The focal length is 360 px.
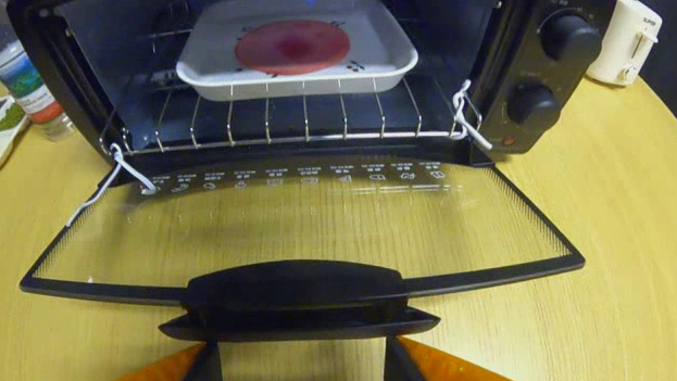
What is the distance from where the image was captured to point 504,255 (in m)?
0.235

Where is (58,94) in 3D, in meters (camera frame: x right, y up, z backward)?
(-0.165, 0.069, -0.157)

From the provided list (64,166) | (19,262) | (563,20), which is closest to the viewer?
(563,20)

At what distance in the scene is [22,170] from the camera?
258mm

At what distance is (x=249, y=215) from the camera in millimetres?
242

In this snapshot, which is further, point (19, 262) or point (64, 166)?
point (64, 166)

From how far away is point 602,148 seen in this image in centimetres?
31.0

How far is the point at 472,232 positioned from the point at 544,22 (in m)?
0.171

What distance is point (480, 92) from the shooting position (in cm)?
21.4

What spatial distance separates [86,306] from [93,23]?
0.725 feet

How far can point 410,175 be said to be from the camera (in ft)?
0.867

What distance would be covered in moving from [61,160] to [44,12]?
211 millimetres

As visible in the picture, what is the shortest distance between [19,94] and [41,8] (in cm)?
17.4

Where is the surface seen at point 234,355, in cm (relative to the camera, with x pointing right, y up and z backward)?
(-6.1, -11.5, -18.8)

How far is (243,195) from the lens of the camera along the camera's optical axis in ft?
0.819

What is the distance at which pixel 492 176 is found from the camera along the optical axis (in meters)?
0.274

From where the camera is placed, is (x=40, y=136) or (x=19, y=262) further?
(x=40, y=136)

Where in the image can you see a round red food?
[290, 47]
